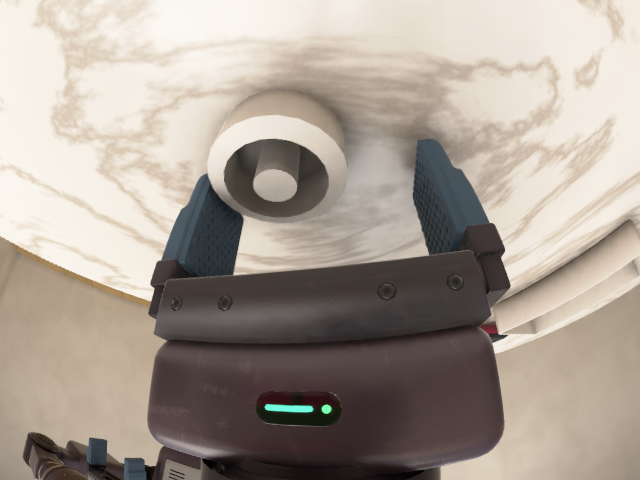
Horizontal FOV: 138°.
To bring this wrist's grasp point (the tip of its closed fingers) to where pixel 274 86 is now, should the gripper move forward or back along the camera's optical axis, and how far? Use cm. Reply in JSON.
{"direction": "back", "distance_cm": 3.1}

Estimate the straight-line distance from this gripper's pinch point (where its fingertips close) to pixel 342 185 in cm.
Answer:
2.1

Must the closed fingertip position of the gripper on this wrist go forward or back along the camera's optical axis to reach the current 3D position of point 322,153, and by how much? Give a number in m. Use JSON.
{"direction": "back", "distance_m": 0.033}

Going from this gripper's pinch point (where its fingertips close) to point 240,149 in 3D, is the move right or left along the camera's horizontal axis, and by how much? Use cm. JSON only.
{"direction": "left", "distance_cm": 3.7}

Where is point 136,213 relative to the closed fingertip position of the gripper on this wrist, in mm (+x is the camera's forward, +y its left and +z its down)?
(31, 132, 9)

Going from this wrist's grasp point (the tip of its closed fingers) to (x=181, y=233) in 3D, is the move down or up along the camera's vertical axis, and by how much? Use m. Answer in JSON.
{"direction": "down", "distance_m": 0.026}

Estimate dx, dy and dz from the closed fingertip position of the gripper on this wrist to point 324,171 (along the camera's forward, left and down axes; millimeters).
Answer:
(-5, -3, -4)

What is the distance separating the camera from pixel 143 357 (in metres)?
2.141

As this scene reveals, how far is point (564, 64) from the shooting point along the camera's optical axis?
0.069 meters

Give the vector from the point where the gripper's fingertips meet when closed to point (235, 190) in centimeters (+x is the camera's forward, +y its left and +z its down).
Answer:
(-1.2, 3.8, 0.6)

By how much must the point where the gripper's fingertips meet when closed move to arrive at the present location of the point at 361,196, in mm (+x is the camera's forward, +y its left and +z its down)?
(24, -25, 3)

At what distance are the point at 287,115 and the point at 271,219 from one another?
5.5 cm

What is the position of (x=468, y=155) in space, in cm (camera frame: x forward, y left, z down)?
(12.4, -8.1, -4.6)

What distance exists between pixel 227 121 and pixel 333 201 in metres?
0.058

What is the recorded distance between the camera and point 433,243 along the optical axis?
0.346ft

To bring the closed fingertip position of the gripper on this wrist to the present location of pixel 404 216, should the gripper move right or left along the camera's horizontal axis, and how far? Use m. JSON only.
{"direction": "right", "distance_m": 0.056}

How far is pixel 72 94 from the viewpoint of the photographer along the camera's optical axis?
3.16 inches

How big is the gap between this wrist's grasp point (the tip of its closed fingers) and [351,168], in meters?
0.021

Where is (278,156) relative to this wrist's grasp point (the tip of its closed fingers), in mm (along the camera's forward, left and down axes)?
(-25, 16, -5)

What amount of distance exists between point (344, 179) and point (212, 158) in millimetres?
55
